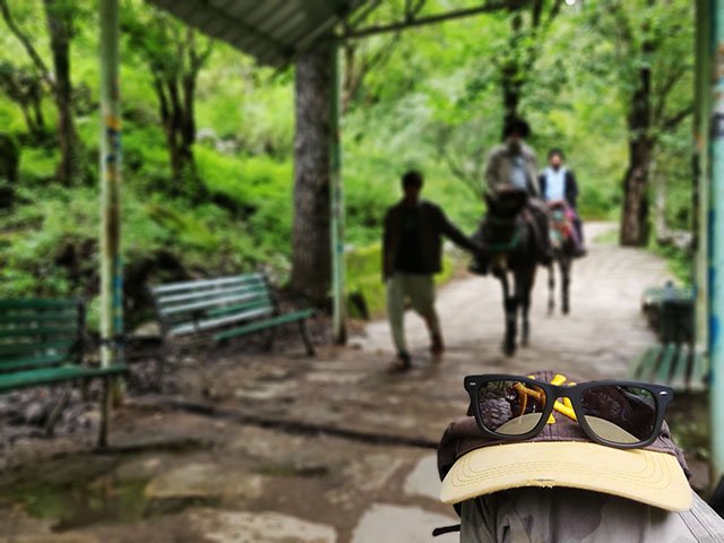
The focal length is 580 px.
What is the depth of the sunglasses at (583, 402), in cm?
96.1
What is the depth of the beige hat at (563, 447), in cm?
89.6
